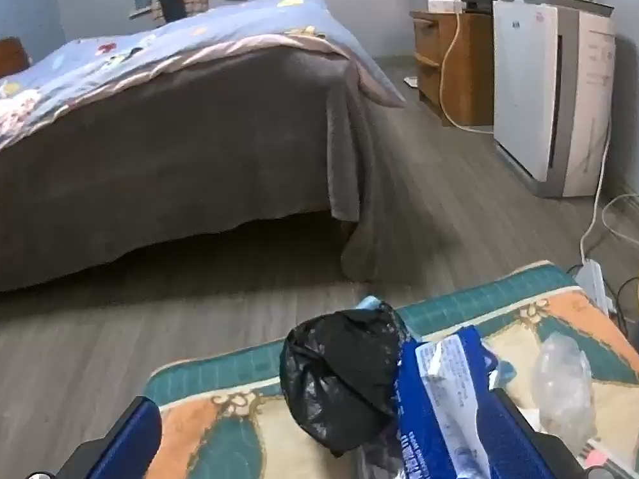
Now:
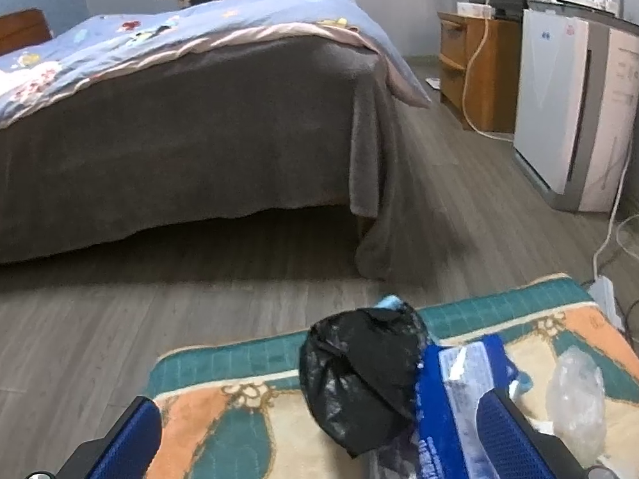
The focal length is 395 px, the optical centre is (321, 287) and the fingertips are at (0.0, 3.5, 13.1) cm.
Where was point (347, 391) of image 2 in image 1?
[328, 393]
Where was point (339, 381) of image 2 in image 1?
[318, 383]
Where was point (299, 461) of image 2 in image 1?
[290, 464]
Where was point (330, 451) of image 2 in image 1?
[318, 453]
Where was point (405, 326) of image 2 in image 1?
[384, 325]
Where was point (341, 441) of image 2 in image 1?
[324, 441]
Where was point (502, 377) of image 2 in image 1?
[480, 368]
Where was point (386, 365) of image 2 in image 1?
[365, 365]
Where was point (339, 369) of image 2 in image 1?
[318, 371]
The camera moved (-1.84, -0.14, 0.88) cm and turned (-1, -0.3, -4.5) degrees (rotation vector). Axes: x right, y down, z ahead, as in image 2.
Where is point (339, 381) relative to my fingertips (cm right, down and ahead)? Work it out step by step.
Match in image 1: (318, 383)
Lens distortion: small
Corrected for the turn = (318, 383) rotated by (1, 0.3, 4.5) degrees = (313, 375)
Disparity in x = 313 − 339 = -26 px
Pixels from centre = 313 − 321 = -8 px
Depth = (focal length × move right − pixels from centre × move ahead) ÷ disparity = (395 × (-1.84) − (-8) × 0.88) ÷ (-26) = (-726.8 − (-7.04)) ÷ (-26) = -719.76 ÷ (-26) = 27.7 cm
Right of the camera = (x − centre x) × depth ÷ focal length = (339 − 321) × 27.7 ÷ 395 = 1.3 cm
Down from the camera = (y − centre y) × depth ÷ focal length = (381 − 287) × 27.7 ÷ 395 = 6.6 cm
Offset = (right, down, depth) − fingertips = (1.3, 6.6, 27.7) − (0.0, 3.5, 13.1) = (1.3, 3.1, 14.6) cm
Between the fingers? no
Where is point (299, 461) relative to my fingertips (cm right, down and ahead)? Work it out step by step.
Match in image 1: (290, 464)
Lens distortion: too large to triangulate
Depth ≈ 31.3 cm
Right of the camera ≈ -1.8 cm
Down from the camera ≈ 14.8 cm
Offset = (right, down, depth) − fingertips = (-1.8, 14.8, 31.3) − (0.0, 3.5, 13.1) = (-1.8, 11.3, 18.2) cm
Between the fingers? no
